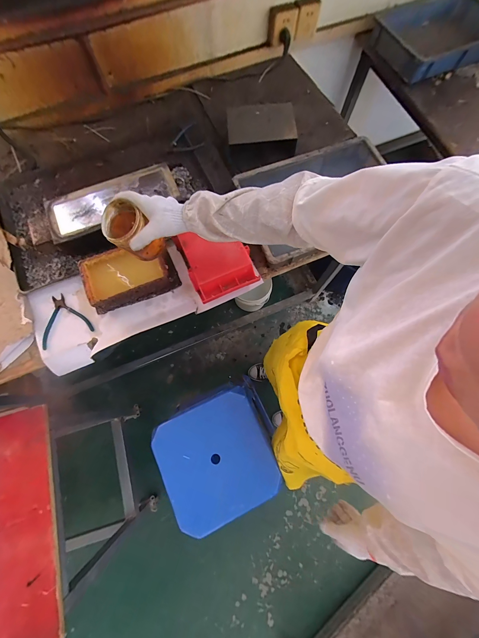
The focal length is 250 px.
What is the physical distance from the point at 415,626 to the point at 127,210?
1802 millimetres

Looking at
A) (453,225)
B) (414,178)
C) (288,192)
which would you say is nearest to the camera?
(453,225)

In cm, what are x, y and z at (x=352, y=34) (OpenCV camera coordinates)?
(54.6, -137.8, 121.5)

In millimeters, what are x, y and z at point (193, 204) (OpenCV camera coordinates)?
(-83, -203, 447)

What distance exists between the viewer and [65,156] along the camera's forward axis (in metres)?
0.855

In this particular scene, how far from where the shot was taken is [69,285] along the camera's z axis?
27.48 inches

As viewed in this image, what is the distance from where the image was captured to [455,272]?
0.653 feet

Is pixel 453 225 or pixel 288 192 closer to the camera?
pixel 453 225

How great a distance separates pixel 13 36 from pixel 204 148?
593mm

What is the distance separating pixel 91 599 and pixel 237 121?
79.72 inches

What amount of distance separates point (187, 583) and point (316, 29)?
2.622 m

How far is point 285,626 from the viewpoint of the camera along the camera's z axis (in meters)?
1.112

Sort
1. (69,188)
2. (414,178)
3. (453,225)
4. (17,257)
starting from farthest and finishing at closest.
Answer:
(69,188), (17,257), (414,178), (453,225)

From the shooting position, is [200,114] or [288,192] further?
[200,114]

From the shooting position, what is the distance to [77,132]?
88.4 cm

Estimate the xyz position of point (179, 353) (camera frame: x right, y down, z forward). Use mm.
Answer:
(-338, 194, 1418)

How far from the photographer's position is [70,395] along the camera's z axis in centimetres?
122.2

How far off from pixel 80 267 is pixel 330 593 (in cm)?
164.5

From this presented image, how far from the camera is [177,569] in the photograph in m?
1.175

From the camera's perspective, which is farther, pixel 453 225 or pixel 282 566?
pixel 282 566

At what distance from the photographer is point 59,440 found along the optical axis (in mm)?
1234

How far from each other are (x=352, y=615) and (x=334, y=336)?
1410 millimetres

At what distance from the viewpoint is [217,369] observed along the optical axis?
4.706 feet
